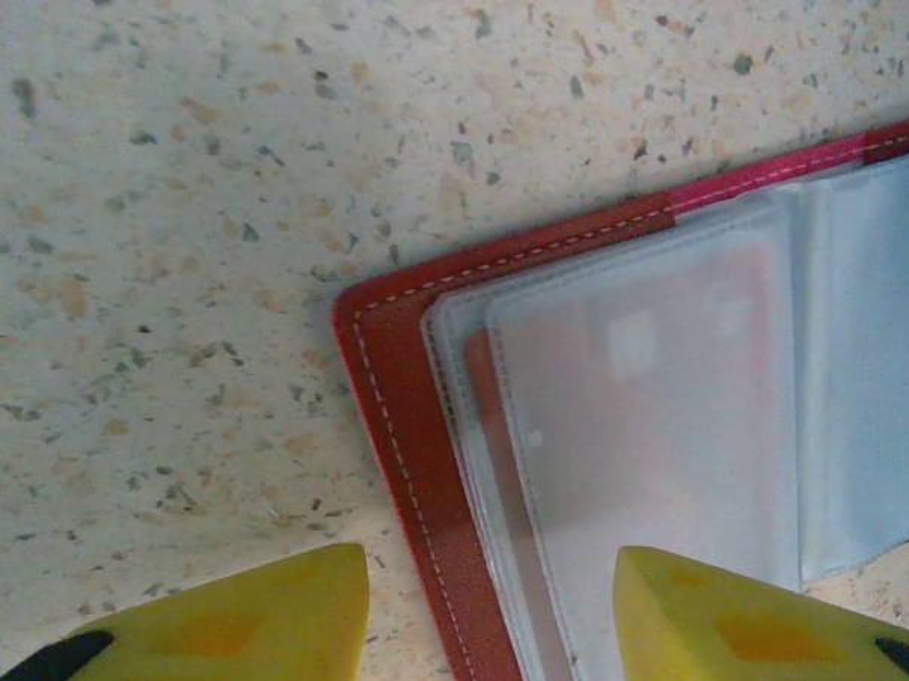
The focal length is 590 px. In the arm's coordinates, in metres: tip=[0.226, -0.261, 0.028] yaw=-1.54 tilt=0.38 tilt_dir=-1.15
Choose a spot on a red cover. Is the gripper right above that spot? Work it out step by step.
Red cover: pixel (377, 317)
Spot straight below the gripper: (471, 540)
Gap right in the picture ≈ -0.014 m
Gap up in the picture ≈ 0.041 m
Picture right, in the arm's axes = (cos(yaw), sin(yaw)) = (cos(-1.54), sin(-1.54)) = (0.031, -1.000)
Picture up, in the arm's axes = (-sin(yaw), cos(yaw)) = (1.000, 0.031)
Move = gap right × picture right + gap up × picture up = -0.014 × (0.031, -1.000) + 0.041 × (1.000, 0.031) = (0.041, 0.015) m
Goal = tip + move = (0.226, -0.261) + (0.041, 0.015) = (0.267, -0.246) m
Distance to move = √(0.041² + 0.015²) = 0.044 m
Lined up (within 0.02 m)? 0.044 ≥ 0.02, so no
